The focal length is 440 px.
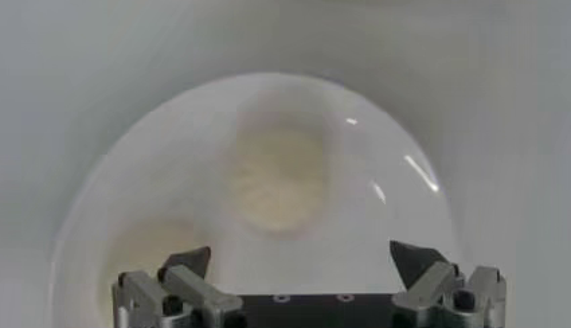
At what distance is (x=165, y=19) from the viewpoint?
1.082 feet

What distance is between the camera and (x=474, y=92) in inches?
16.17

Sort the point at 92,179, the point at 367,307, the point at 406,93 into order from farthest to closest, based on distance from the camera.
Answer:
the point at 406,93
the point at 92,179
the point at 367,307

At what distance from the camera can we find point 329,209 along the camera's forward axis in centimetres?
36.5

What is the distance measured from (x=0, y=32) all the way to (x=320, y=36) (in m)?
0.23

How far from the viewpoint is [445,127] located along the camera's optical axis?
40.1cm

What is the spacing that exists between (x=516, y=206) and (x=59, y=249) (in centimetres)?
39.3

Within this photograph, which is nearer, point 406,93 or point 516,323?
point 406,93

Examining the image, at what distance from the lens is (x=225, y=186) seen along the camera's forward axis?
0.34 meters

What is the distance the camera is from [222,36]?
0.34m

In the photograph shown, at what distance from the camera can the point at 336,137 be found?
0.35 metres

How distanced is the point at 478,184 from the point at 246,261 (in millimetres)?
227

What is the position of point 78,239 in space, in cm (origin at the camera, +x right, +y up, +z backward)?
(-13.6, -5.0, -29.0)

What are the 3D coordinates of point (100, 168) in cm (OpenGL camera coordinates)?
(-12.2, -0.3, -28.9)

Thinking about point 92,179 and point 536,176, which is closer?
point 92,179

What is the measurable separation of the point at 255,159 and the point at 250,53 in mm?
84

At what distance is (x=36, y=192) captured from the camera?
0.30 meters

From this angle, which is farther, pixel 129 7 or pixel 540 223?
pixel 540 223

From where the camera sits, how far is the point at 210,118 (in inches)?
12.50

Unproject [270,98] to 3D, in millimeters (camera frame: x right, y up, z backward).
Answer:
(-11, 48, -327)

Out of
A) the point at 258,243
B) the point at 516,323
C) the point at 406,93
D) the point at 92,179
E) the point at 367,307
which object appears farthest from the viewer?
the point at 516,323

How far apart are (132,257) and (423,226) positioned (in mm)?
233

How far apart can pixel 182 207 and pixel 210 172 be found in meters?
0.03
